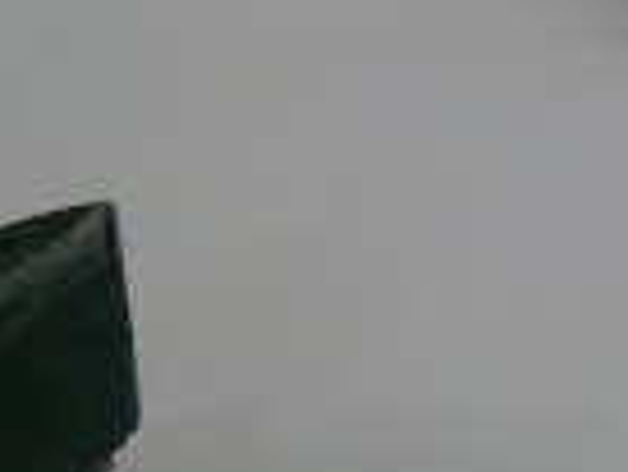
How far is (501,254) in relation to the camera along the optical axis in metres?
0.235

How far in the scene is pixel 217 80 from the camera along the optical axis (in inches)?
11.06

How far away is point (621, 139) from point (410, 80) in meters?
0.063

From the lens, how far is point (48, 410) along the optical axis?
81mm

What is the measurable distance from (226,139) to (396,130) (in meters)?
0.044

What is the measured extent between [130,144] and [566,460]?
0.433 feet

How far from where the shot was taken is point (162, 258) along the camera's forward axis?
0.230 m

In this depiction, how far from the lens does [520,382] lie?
20.7 centimetres

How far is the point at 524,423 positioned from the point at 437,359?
2.3cm

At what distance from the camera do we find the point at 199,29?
29.8cm

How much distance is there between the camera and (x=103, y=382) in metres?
0.088

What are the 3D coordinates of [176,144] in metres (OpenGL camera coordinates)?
(-0.032, 0.023, -0.259)

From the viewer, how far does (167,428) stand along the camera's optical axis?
0.197 m

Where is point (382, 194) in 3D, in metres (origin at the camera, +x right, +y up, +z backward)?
(0.018, 0.010, -0.249)

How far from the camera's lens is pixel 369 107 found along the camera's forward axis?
276 millimetres

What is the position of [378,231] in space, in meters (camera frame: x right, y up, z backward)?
(0.016, 0.001, -0.239)

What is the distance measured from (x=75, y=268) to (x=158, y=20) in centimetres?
22.6
